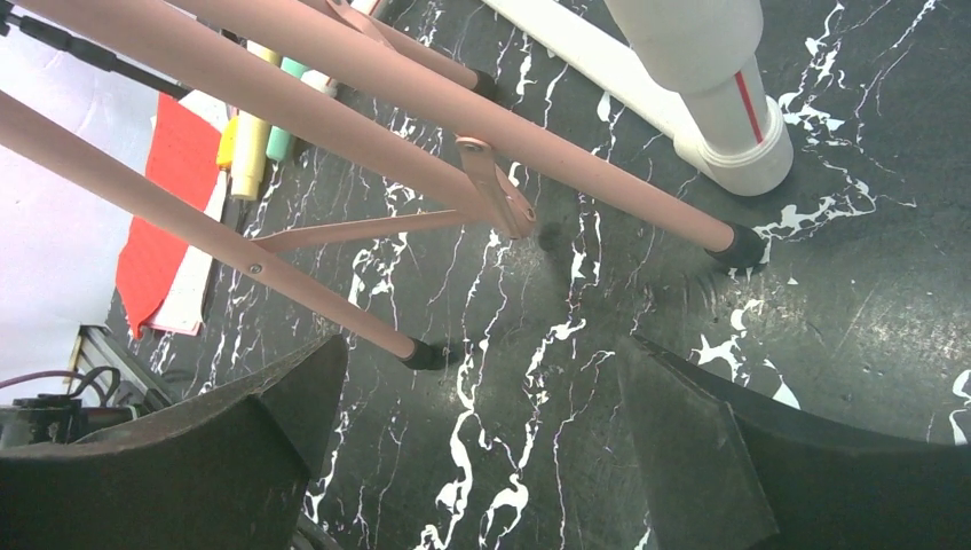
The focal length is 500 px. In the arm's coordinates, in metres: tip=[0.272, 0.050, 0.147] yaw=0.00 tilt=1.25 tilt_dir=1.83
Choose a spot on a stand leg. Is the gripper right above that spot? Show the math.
Stand leg: at (31, 136)
Where the gripper would land: (637, 377)
Offset right in the image ≈ -0.090 m
Offset up in the image ≈ 0.057 m
Image right, in the arm's axes = (cos(yaw), sin(yaw)) = (cos(0.00), sin(0.00)) = (1.000, 0.000)
Image up, in the arm's axes = (-sin(yaw), cos(yaw)) = (0.000, 1.000)
Move = offset right · image right + offset up · image up = -0.090 · (1.000, 0.000) + 0.057 · (0.000, 1.000) = (-0.090, 0.057) m
New position = tip + move = (0.272, 0.050) + (-0.090, 0.057) = (0.182, 0.107) m
Distance to move = √((-0.090)² + 0.057²) = 0.107 m
Lined up (within 0.02 m)? 0.107 ≥ 0.02, so no
